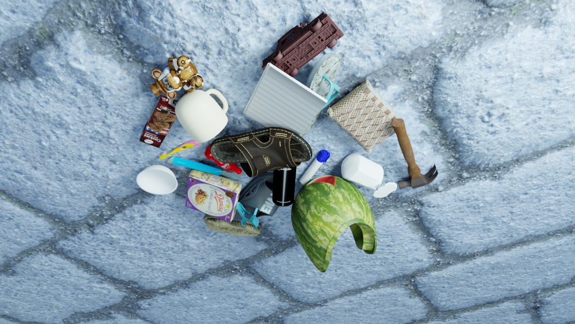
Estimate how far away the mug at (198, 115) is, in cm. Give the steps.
Edge pixels: (201, 89), (201, 142)
Real size: about 12.2 cm
Size in the image = 142 - 89 = 53 px
Focal length: about 410 px
Depth = focal length * real size / size in the image = 410 * 12.2 / 53 = 94.4 cm
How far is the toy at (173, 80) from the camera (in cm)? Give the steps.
Edge pixels: (151, 90), (195, 67)
Real size: about 10.8 cm
Size in the image = sqrt((195 - 151)^2 + (90 - 67)^2) = 50 px
Depth = focal length * real size / size in the image = 410 * 10.8 / 50 = 88.6 cm
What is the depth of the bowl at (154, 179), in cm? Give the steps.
Edge pixels: (136, 179), (176, 180)
Real size: about 11.3 cm
Size in the image = sqrt((176 - 136)^2 + (180 - 179)^2) = 40 px
Depth = focal length * real size / size in the image = 410 * 11.3 / 40 = 115.8 cm
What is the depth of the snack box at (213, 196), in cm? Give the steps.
Edge pixels: (187, 185), (237, 202)
Real size: about 15.3 cm
Size in the image = sqrt((237 - 187)^2 + (202 - 185)^2) = 53 px
Depth = focal length * real size / size in the image = 410 * 15.3 / 53 = 118.4 cm
